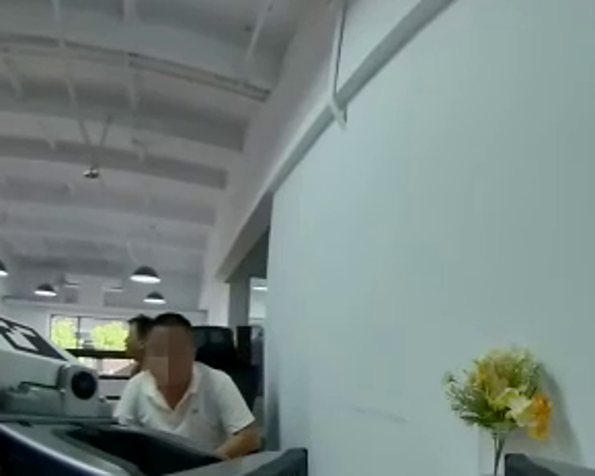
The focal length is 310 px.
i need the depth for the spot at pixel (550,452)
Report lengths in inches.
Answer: 11.7in.
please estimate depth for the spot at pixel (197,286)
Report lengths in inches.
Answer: 263.6in.
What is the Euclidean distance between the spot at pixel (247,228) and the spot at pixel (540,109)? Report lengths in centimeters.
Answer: 273.0cm.
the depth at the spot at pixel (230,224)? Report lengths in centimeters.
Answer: 390.6cm.
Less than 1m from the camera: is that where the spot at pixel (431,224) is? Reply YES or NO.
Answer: YES.
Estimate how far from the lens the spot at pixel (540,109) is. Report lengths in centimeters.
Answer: 46.4cm.
